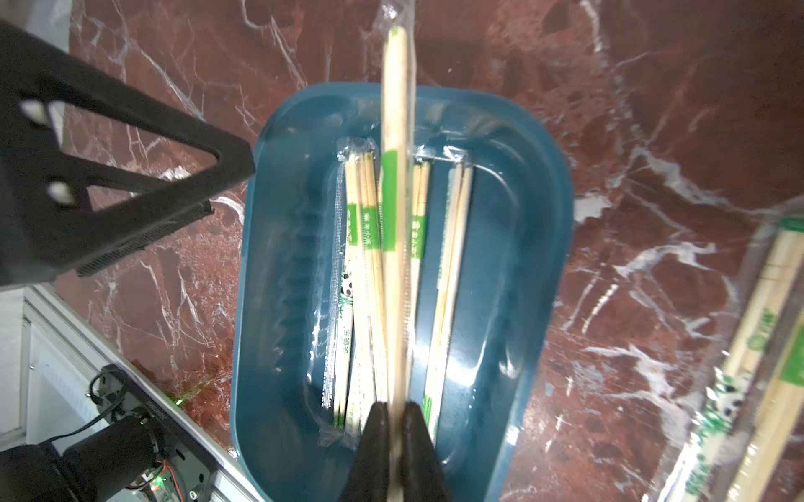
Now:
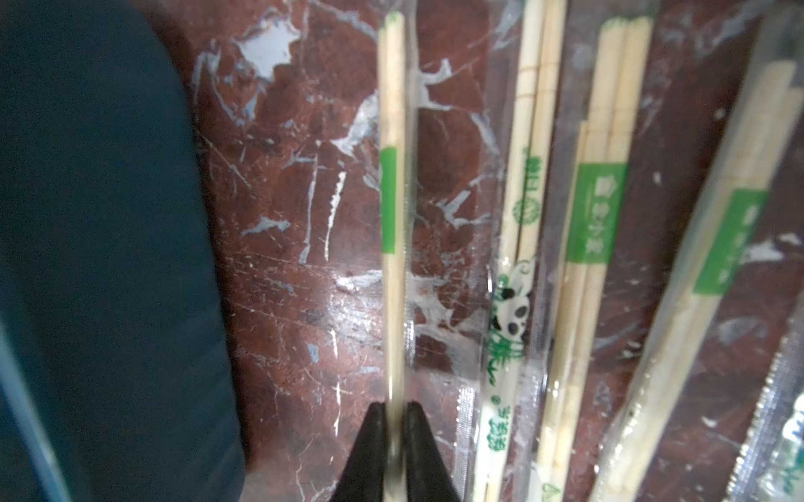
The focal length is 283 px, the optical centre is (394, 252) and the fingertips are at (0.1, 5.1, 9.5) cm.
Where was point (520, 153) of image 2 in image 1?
[760, 309]
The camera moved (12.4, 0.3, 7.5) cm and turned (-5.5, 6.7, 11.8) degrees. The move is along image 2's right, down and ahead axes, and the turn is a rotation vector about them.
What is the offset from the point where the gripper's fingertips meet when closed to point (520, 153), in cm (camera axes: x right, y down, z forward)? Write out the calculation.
In image 1: (760, 309)
Lens distortion: small
Without the rotation = (760, 309) rotated by (5.5, -6.7, -11.8) degrees = (683, 213)
Parallax in x = 683 − 520 = 163 px
Pixels from centre = 683 − 394 = 289 px
Depth = (focal length × move right − pixels from centre × move ahead) / parallax = (283 × 12.4 − 289 × 7.5) / 163 = (3509.2 − 2167.5) / 163 = 1341.7 / 163 = 8.2 cm
Right of the camera ≈ 3.7 cm
Down from the camera ≈ -2.7 cm
Offset = (right, down, depth) − fingertips = (3.7, -2.7, 8.2) − (0.1, 5.1, 9.5) = (3.6, -7.8, -1.3) cm
Would closing now pinch that exact spot? no
